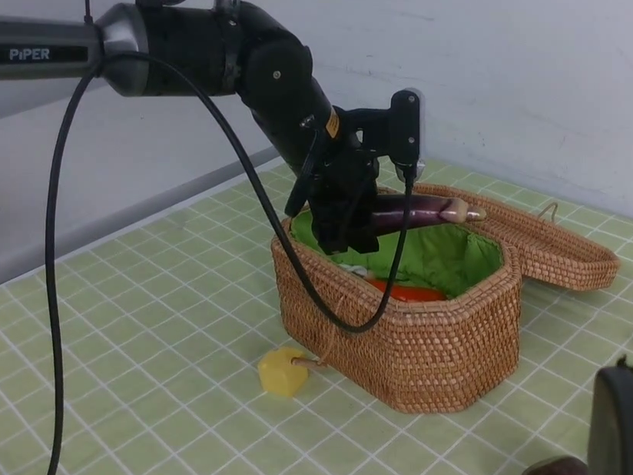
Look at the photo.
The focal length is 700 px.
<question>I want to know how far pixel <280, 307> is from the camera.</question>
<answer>0.858 m.</answer>
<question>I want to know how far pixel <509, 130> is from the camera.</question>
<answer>1.027 m.</answer>
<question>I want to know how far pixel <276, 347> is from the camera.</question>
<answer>0.790 m.</answer>
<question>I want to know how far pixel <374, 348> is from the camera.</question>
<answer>0.645 m.</answer>
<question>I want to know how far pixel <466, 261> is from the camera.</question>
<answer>0.731 m.</answer>
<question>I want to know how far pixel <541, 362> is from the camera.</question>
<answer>0.710 m.</answer>
